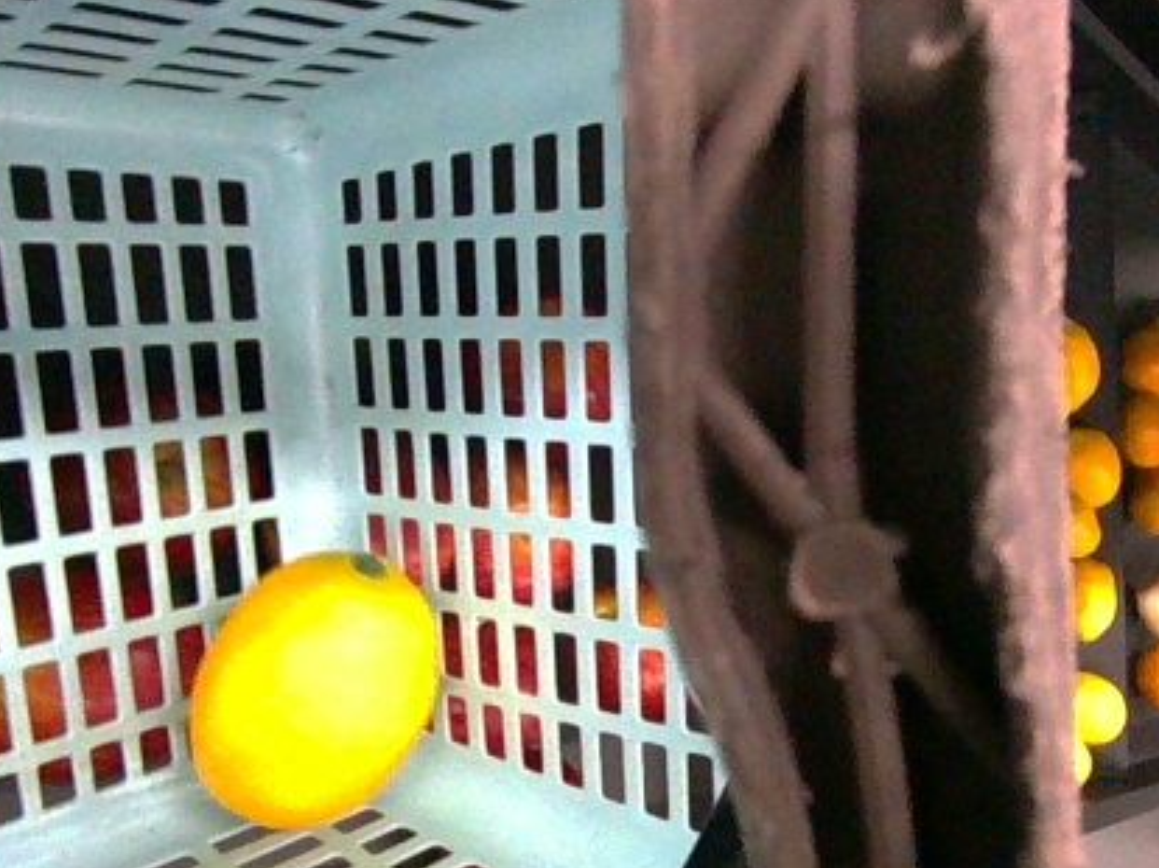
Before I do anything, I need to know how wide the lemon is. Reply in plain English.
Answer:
It measures about 6.4 centimetres.
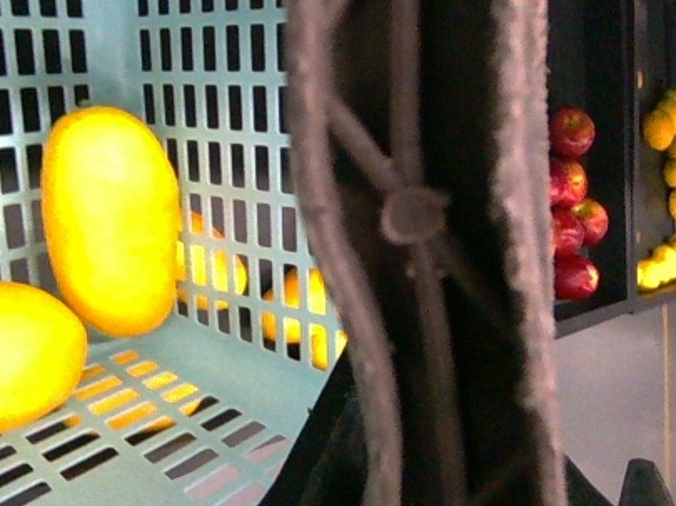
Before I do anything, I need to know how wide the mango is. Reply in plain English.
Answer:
It measures about 6.0 centimetres.
